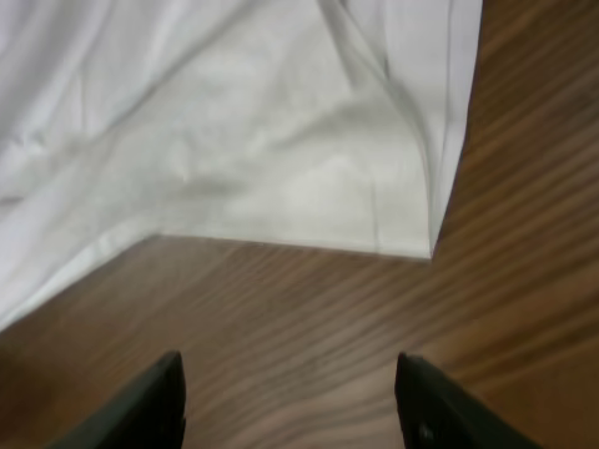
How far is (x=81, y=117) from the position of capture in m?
0.22

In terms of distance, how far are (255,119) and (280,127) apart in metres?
0.01

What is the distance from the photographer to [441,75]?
0.552 feet

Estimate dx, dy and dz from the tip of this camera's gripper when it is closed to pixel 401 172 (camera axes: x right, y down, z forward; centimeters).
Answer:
(4.7, -5.8, 9.2)

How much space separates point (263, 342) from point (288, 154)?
116 millimetres

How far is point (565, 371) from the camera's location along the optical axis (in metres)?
0.20

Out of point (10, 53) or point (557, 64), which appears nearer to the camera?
point (557, 64)

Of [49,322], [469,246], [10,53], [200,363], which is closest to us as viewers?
[469,246]

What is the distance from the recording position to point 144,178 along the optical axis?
0.22 meters

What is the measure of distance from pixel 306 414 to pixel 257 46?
8.47 inches

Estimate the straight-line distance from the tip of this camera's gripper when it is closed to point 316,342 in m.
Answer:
0.14

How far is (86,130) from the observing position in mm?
218

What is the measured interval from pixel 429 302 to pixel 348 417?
96 mm

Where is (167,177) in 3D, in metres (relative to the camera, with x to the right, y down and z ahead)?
(-0.071, -0.025, 0.217)

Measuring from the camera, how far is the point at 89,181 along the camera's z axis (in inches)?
9.05

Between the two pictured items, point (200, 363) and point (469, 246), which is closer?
point (469, 246)

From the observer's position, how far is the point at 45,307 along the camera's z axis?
27.7 centimetres

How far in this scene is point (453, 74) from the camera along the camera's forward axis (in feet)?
0.55

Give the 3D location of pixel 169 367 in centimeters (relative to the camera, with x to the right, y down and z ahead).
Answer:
(-2.7, 2.9, 8.2)

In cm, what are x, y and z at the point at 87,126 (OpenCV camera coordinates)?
(-11.4, -5.3, 21.7)

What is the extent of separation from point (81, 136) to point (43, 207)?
59 millimetres

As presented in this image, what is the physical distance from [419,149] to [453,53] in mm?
41

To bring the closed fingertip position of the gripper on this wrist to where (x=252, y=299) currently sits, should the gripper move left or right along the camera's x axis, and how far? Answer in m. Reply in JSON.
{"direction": "left", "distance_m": 0.027}

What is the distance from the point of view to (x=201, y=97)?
196 mm

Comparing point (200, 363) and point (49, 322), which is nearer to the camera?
point (200, 363)

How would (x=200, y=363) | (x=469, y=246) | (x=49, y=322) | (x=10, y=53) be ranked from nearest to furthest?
(x=469, y=246)
(x=10, y=53)
(x=200, y=363)
(x=49, y=322)

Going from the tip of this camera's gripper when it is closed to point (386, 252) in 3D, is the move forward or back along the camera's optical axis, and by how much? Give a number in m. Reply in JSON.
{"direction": "forward", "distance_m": 0.108}
